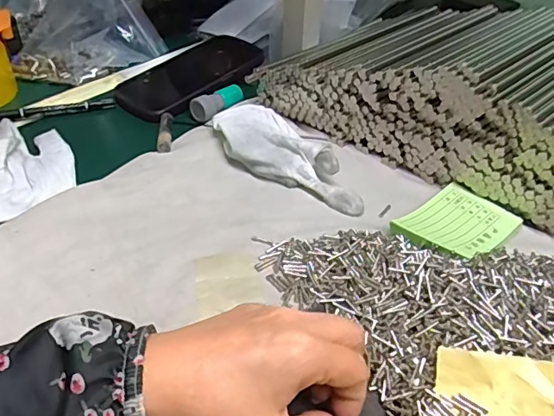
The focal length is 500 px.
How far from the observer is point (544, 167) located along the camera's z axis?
386 millimetres

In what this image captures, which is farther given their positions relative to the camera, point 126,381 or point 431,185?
point 431,185

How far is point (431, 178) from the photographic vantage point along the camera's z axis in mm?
459

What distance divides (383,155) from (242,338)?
0.288 meters

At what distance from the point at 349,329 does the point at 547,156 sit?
0.730 feet

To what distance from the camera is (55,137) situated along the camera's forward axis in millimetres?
473

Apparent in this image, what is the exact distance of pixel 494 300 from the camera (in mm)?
320

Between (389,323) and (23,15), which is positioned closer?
(389,323)

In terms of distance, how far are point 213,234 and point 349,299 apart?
11.9 cm

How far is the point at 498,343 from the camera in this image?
0.300 m

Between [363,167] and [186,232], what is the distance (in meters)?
0.184

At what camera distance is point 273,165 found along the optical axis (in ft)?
1.439

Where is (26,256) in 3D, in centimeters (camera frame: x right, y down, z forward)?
(-18.1, 3.5, 36.3)

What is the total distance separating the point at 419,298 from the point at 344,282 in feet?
0.169

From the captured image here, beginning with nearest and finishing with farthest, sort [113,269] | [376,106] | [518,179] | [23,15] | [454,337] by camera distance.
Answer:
[454,337], [113,269], [518,179], [376,106], [23,15]

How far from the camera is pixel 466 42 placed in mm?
529

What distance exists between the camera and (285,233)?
0.397m

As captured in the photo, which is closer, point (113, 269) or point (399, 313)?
point (399, 313)

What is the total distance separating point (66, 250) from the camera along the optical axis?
37.2 cm

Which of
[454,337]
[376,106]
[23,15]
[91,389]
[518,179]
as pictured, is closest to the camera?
[91,389]

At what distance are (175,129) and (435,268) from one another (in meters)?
0.285

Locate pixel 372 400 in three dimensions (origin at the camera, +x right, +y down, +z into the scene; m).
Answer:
(0.055, 0.111, 0.292)

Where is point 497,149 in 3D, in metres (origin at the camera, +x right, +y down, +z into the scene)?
(0.175, -0.046, 0.399)
